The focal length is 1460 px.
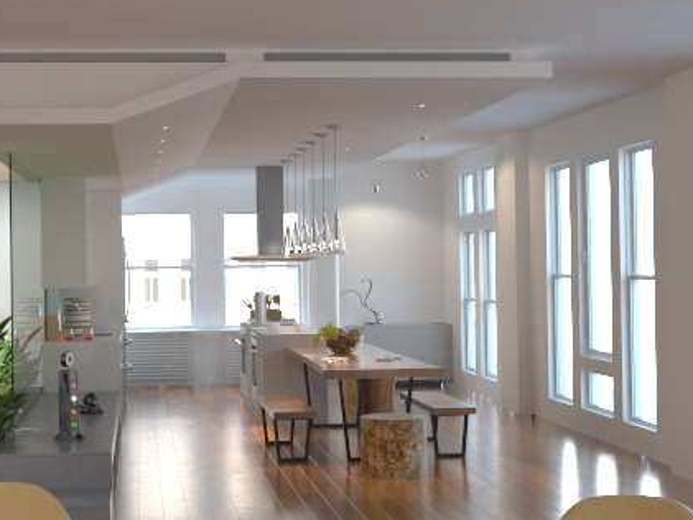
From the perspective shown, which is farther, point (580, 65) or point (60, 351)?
point (60, 351)

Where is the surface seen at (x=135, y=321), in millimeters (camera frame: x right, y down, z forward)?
(-2620, 766, 18061)

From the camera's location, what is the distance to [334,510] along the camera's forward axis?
865cm

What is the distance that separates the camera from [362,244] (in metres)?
17.8

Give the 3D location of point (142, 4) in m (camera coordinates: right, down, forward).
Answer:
(-0.97, -1.21, 6.87)

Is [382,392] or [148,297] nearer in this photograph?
[382,392]

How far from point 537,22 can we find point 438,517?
9.38ft

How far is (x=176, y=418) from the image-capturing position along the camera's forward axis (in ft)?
45.9

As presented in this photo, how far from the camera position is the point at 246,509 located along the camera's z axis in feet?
28.7

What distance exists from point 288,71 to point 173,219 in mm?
10092

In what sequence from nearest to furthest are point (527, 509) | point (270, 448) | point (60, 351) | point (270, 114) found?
point (527, 509)
point (270, 114)
point (270, 448)
point (60, 351)

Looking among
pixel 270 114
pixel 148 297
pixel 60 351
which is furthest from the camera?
pixel 148 297

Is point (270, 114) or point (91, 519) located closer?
point (91, 519)

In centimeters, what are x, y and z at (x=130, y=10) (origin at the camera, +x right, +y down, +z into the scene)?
(-105, -121, 705)

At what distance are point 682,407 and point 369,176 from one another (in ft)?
27.8

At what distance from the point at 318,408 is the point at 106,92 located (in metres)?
5.73

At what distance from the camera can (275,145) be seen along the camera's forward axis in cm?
1294

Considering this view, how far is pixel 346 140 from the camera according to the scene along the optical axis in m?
12.6

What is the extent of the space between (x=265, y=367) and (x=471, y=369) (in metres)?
4.16

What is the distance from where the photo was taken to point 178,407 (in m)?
15.2

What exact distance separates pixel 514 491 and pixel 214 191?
9458mm

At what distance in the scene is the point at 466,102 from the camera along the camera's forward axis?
976cm

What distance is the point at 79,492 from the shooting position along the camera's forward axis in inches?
333
